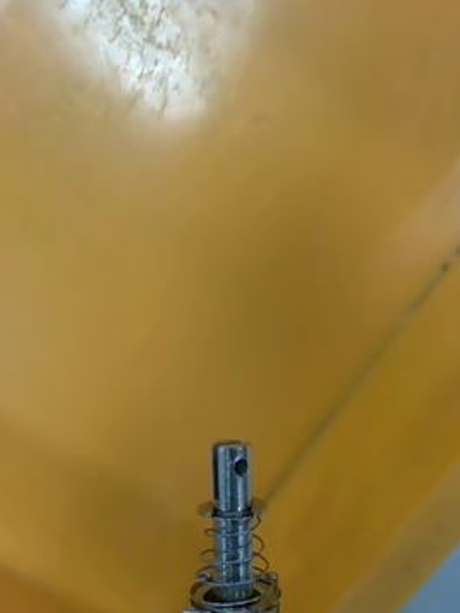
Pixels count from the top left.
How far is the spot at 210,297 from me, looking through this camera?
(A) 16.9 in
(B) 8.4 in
(B)
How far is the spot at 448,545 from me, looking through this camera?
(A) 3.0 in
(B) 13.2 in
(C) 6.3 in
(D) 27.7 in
(C)
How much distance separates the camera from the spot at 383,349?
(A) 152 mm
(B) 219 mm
(B)
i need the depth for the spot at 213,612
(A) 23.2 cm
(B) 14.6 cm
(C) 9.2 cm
(C)
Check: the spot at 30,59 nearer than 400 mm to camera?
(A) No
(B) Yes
(B)
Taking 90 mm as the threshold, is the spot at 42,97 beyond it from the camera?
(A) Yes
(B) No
(A)
